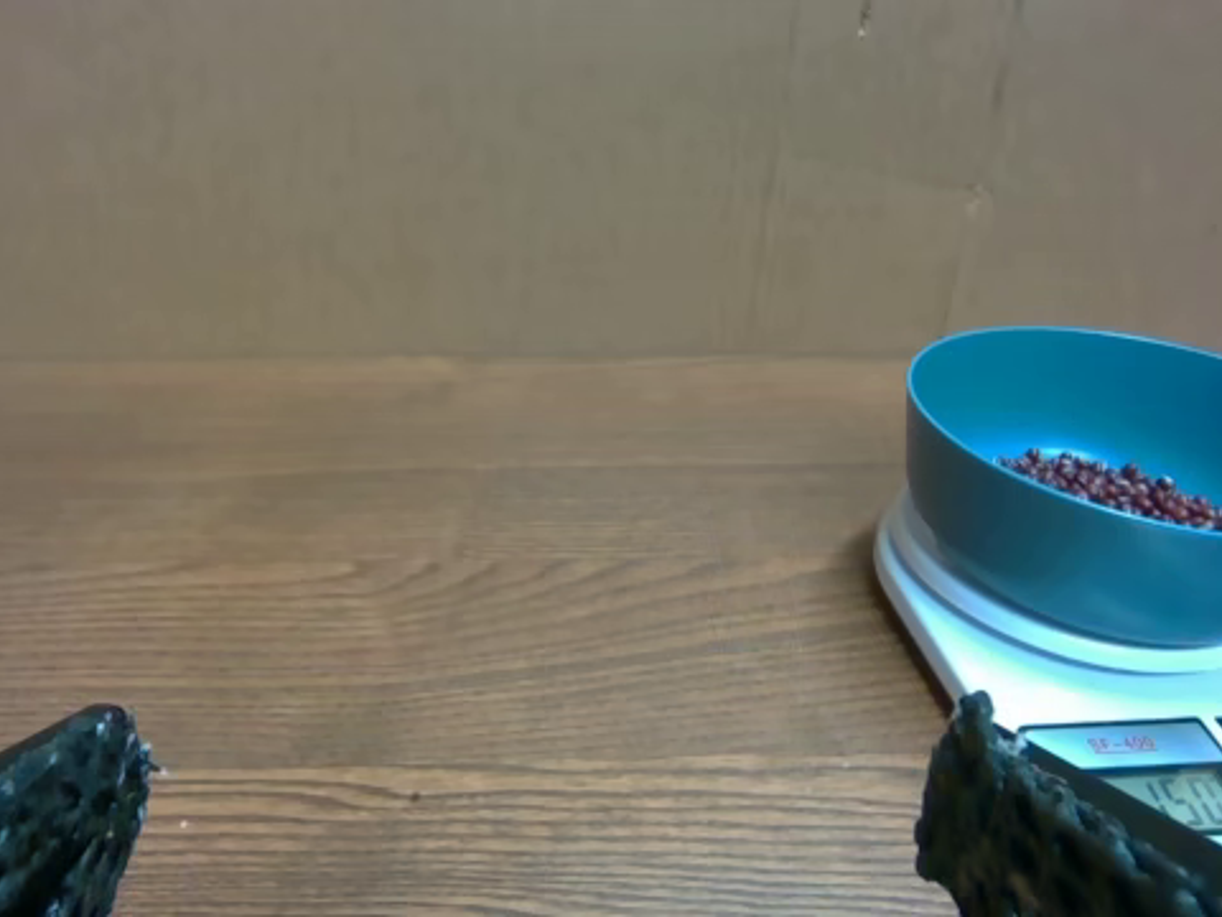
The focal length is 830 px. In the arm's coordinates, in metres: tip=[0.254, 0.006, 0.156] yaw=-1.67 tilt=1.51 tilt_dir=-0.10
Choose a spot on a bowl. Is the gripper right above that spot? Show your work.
Bowl: pixel (1118, 485)
Where the gripper would land: below the picture
Error right in the picture ≈ 0.258 m
Error up in the picture ≈ 0.249 m
Picture right, in the arm's axes = (cos(yaw), sin(yaw)) = (cos(-1.67), sin(-1.67)) = (-0.099, -0.995)
Picture up, in the arm's axes = (-sin(yaw), cos(yaw)) = (0.995, -0.099)
Move = error right × picture right + error up × picture up = 0.258 × (-0.099, -0.995) + 0.249 × (0.995, -0.099) = (0.222, -0.281) m
Target = tip + move = (0.254, 0.006) + (0.222, -0.281) = (0.476, -0.275) m
Length of the move = √(0.222² + (-0.281)²) = 0.358 m
Lined up (within 0.02 m)? 0.358 ≥ 0.02, so no
